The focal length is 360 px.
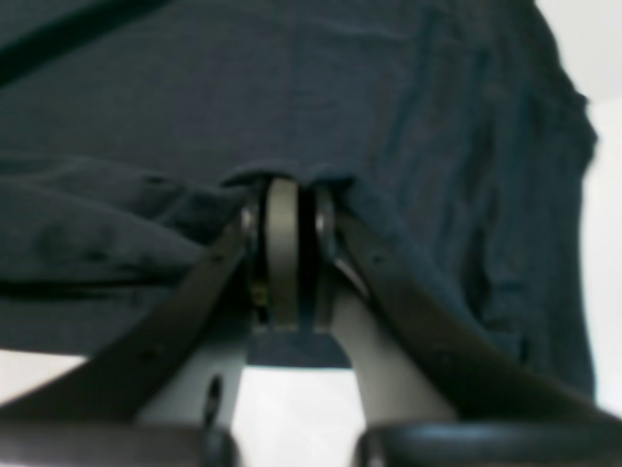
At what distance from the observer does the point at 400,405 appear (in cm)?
6.5

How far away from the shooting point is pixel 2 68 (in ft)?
0.58

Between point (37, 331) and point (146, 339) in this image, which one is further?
point (37, 331)

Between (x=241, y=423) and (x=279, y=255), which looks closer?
(x=279, y=255)

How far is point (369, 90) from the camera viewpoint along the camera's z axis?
0.659 ft

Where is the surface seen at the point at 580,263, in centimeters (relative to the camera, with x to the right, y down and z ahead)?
(14.0, 1.6, 18.8)

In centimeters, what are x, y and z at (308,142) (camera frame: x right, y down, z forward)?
(-0.2, -4.8, 18.9)

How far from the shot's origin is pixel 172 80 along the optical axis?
0.637ft

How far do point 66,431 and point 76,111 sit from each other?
0.650ft

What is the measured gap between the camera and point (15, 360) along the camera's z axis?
0.14m

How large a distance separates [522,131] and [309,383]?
179mm

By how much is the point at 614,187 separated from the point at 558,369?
108 millimetres

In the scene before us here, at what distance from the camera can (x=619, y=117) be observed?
0.706 feet

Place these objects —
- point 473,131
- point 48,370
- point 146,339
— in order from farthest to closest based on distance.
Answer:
point 473,131 → point 48,370 → point 146,339

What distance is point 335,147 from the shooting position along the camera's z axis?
18.9 centimetres

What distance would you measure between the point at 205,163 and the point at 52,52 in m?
0.10

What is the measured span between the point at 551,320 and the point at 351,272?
14.7cm

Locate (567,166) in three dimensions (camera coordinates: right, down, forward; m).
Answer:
(0.143, -0.037, 0.202)

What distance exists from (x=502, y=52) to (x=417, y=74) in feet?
0.19

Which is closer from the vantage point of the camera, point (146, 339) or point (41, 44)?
point (146, 339)

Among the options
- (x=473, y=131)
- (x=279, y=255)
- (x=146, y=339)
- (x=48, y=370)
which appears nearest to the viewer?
(x=146, y=339)

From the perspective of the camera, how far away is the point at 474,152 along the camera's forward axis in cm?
19.8

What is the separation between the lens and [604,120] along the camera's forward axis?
0.21 metres
